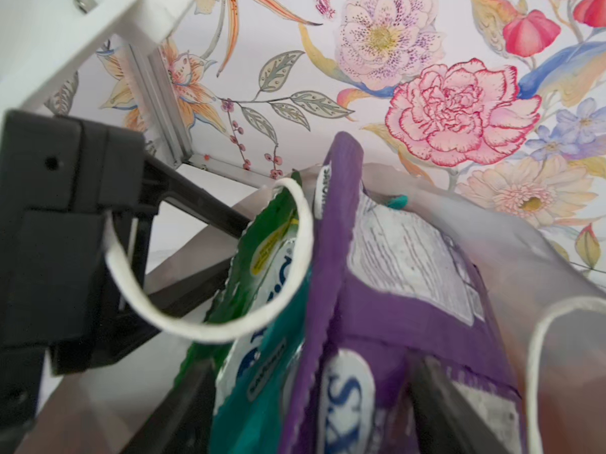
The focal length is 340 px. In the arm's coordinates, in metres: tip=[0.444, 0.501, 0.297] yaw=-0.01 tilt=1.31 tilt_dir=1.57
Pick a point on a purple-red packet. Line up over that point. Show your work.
Purple-red packet: pixel (335, 441)
Going straight down, the gripper lands at: (306, 377)
Gap right in the image ≈ 0.007 m
Gap up in the image ≈ -0.016 m
Image right, in the arm's axes = (cos(yaw), sin(yaw)) = (cos(-0.01), sin(-0.01)) = (1.000, -0.010)
Image up, in the arm's axes = (-sin(yaw), cos(yaw)) = (0.010, 1.000)
Move = gap right * image right + gap up * image up = 0.007 * (1.000, -0.010) + (-0.016) * (0.010, 1.000) = (0.007, -0.016) m
New position = tip + move = (0.444, 0.501) + (0.007, -0.016) = (0.451, 0.485) m
Distance to move = sqrt(0.007^2 + (-0.016)^2) = 0.017 m
Lined up to begin with (within 0.02 m)? 0.017 < 0.02, so yes
